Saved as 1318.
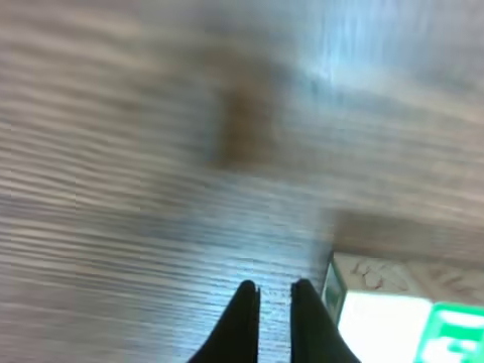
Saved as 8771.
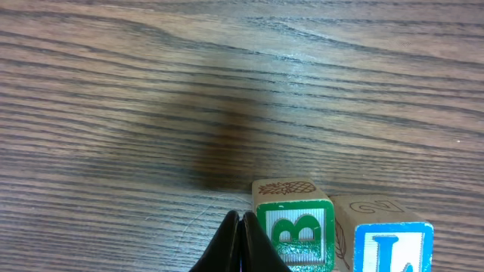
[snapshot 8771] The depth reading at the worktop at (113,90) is 11.6 cm.
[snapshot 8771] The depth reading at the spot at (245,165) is 12.0 cm.
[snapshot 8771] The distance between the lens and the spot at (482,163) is 12.0 cm.
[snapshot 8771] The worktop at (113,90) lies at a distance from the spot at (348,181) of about 12.2 cm.
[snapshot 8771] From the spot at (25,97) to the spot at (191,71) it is 8.1 cm.
